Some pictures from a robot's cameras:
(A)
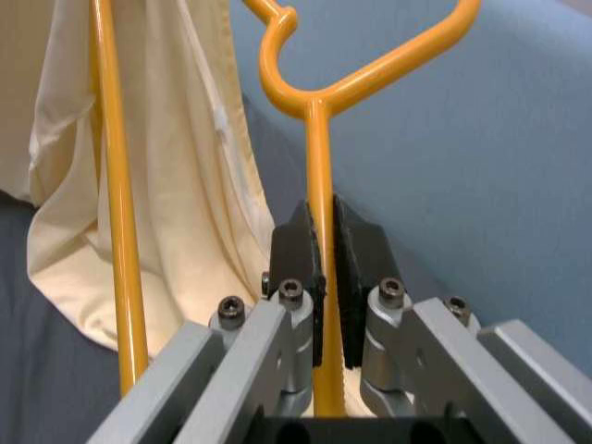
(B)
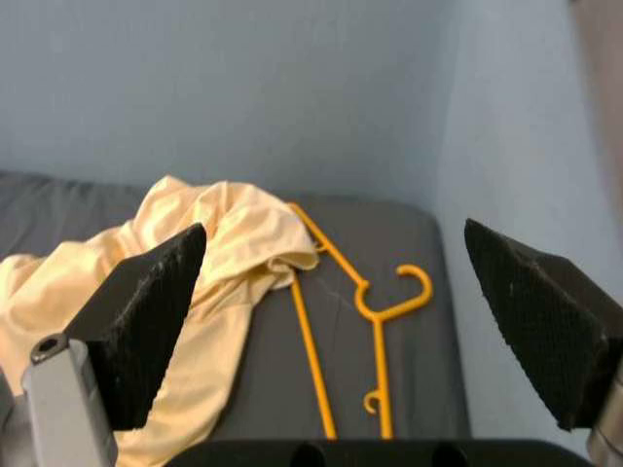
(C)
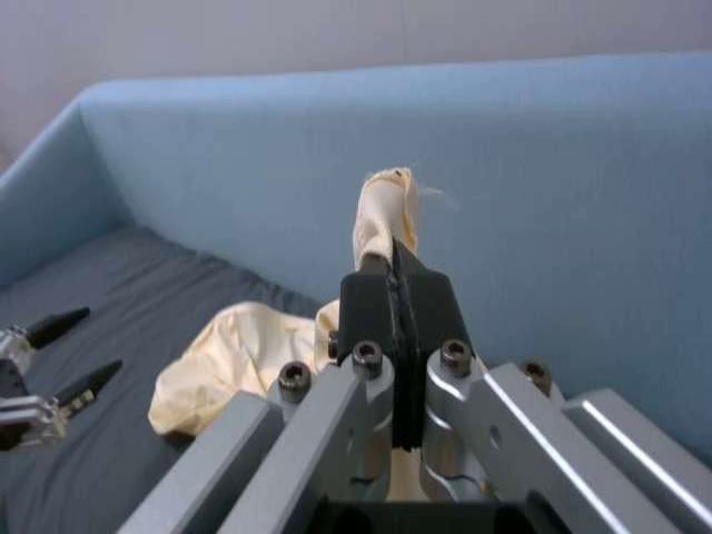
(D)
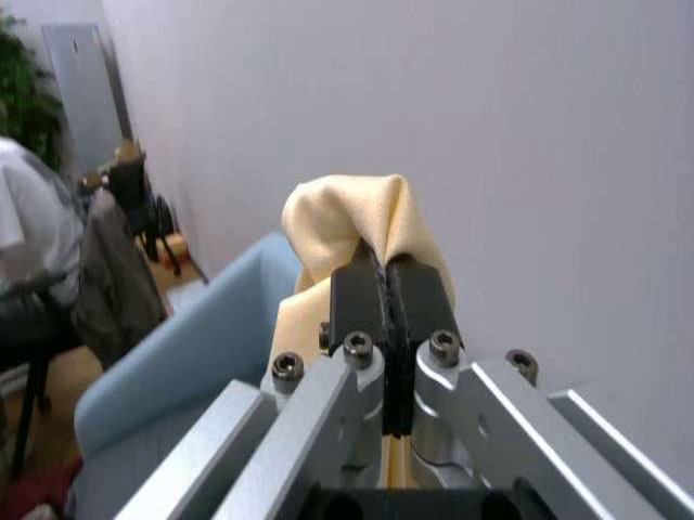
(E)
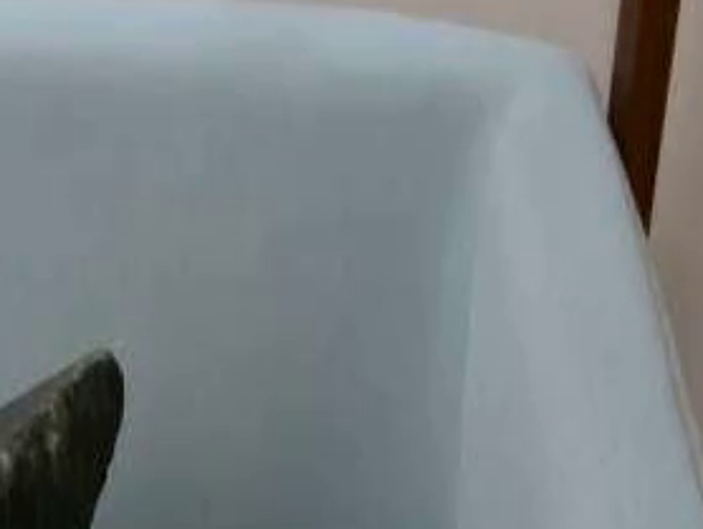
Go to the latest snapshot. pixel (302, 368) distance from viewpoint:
73.5 cm.
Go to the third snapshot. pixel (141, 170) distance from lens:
117.6 cm.
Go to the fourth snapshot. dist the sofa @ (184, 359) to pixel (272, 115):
67.9 cm.
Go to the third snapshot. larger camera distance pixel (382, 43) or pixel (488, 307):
Pixel (382, 43).
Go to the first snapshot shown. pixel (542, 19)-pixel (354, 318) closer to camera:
Pixel (354, 318).
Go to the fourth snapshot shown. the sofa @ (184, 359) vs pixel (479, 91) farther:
The sofa @ (184, 359).
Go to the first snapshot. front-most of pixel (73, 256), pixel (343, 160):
Pixel (73, 256).
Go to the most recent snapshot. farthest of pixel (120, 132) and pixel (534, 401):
Pixel (120, 132).
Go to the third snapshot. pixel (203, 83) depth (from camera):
93.6 cm.
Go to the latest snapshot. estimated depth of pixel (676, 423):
44.4 cm.
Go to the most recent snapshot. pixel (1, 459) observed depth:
9.2 cm.
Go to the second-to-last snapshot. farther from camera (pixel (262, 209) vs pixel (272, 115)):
Pixel (262, 209).
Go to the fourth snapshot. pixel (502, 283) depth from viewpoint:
63.9 cm.
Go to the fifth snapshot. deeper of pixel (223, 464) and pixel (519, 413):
Pixel (223, 464).
